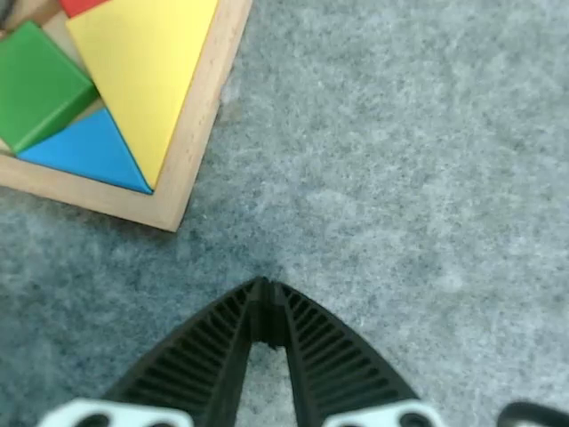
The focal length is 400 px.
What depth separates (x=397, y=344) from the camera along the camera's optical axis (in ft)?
0.424

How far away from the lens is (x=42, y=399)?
0.409ft

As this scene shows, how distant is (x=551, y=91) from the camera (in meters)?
0.146

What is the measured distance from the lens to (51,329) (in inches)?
5.03

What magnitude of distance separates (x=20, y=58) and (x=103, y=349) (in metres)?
0.100

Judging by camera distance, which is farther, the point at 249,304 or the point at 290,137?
the point at 290,137

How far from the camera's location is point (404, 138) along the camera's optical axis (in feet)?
0.464

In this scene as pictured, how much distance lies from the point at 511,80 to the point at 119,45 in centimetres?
13.8

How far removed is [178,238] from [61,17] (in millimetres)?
87

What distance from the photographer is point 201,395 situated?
82 mm

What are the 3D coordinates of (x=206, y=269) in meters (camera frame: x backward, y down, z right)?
(-0.132, 0.018, -0.029)

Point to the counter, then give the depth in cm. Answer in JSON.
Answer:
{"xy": [401, 133], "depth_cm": 14.2}

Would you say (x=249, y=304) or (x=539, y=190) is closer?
(x=249, y=304)

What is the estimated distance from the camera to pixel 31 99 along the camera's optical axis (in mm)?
131

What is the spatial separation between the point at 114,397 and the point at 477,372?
0.350 ft

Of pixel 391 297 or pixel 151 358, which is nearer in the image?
pixel 151 358

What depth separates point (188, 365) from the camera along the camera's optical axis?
0.290ft

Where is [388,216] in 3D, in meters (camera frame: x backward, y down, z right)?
(-0.137, 0.001, 0.032)
